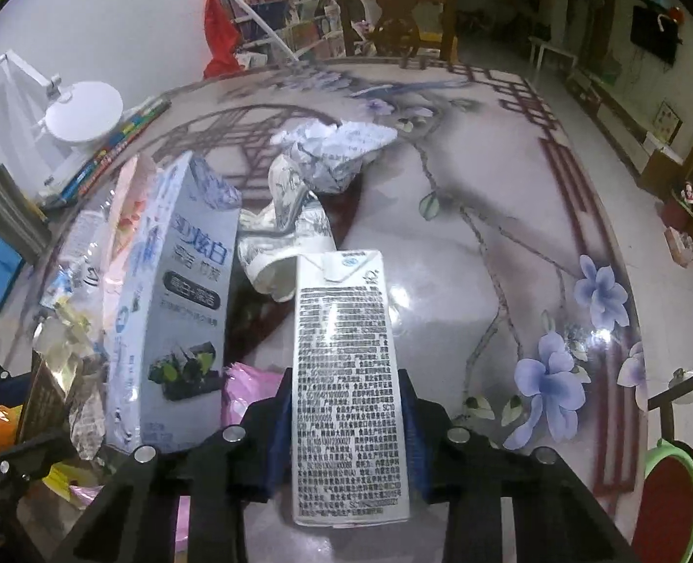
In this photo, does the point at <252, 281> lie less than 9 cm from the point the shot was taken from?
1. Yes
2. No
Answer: 2.
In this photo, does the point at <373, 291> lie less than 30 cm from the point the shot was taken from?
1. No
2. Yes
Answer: 2.
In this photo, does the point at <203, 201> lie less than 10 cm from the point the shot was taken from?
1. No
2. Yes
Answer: 1.
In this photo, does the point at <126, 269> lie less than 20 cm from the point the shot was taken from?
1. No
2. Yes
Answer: 2.
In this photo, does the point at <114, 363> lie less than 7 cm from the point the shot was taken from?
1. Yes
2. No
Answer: 2.
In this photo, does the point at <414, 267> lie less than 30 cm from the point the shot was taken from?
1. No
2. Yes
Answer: 2.
